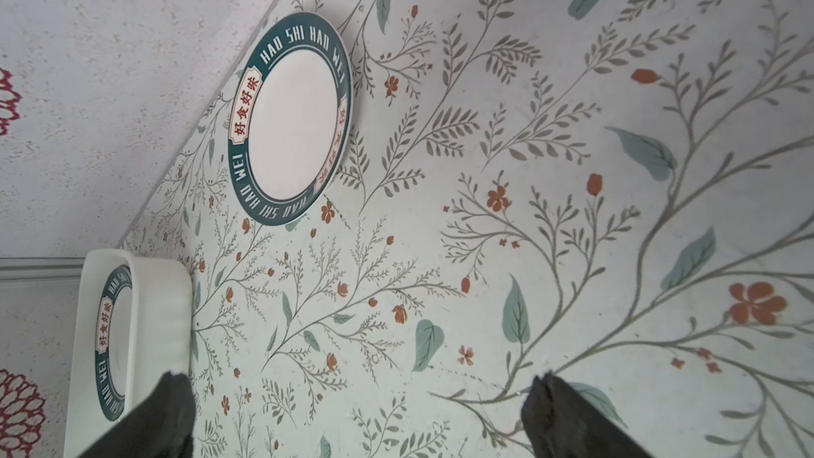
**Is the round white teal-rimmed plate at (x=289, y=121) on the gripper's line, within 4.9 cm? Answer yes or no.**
No

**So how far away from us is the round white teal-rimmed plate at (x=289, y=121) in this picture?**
33.0 cm

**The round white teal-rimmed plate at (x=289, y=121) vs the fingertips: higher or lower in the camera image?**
Higher

